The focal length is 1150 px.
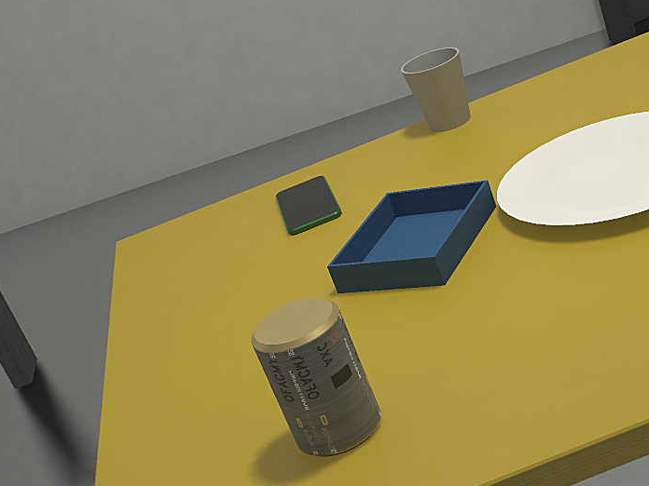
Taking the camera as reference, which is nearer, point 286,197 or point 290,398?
point 290,398

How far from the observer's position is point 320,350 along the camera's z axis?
88.1cm

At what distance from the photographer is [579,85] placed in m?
1.46

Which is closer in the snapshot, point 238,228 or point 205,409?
point 205,409

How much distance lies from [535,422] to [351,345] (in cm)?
15.4

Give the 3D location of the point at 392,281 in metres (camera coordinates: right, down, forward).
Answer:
(0.067, 0.038, 1.136)

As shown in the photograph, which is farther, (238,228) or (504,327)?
(238,228)

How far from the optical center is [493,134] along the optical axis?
141.1cm

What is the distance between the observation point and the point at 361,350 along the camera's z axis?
105.6cm

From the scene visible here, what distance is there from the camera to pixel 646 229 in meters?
1.07

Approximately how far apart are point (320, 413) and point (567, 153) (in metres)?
0.50

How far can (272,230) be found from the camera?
4.560 ft

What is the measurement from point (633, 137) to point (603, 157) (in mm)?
43

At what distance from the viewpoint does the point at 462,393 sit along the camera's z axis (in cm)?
93.5

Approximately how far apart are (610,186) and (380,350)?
1.009 ft

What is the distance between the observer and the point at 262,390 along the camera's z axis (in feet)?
3.46

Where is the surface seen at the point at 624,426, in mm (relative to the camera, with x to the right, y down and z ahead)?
(215, 132, 823)
